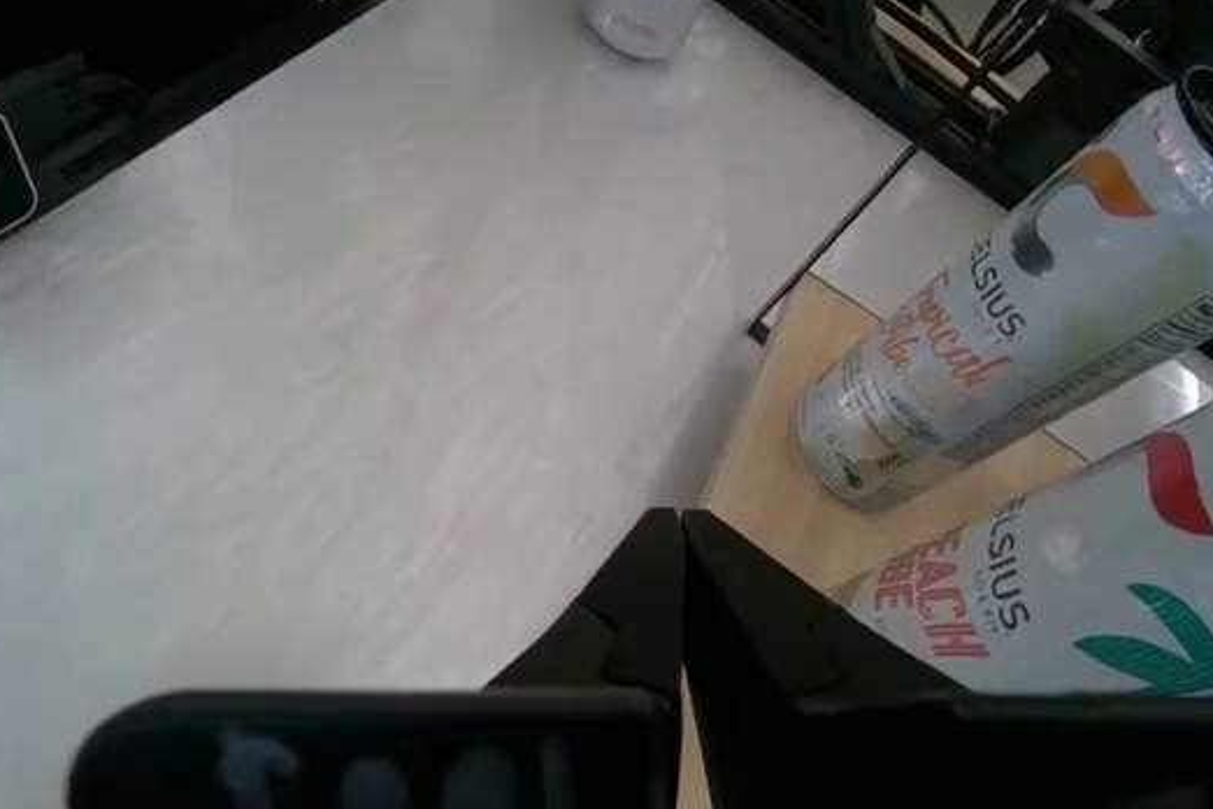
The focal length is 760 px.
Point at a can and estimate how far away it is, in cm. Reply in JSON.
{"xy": [1174, 233], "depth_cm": 16.5}
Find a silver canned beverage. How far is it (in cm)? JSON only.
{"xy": [1144, 582], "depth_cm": 13.1}
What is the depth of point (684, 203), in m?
0.400
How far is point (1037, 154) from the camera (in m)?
0.494
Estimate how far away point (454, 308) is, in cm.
31.2
